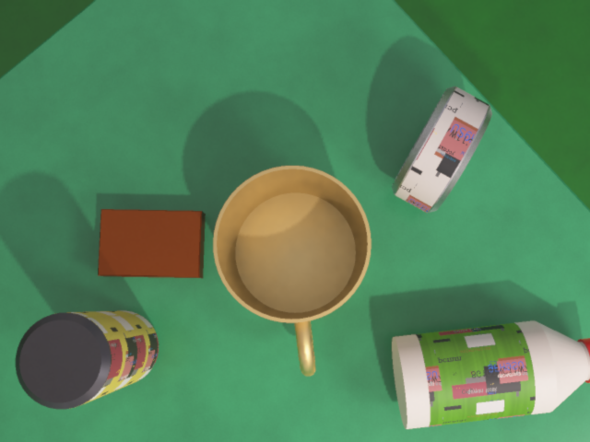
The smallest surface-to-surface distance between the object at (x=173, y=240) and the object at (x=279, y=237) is 21 mm.
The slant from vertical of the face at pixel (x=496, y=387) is 78°.
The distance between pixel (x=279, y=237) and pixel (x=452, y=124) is 152 mm.
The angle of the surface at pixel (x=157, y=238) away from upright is 90°.
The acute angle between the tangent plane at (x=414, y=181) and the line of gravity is 36°.
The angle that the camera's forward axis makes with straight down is 7°.
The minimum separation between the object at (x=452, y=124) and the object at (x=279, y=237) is 31 mm.
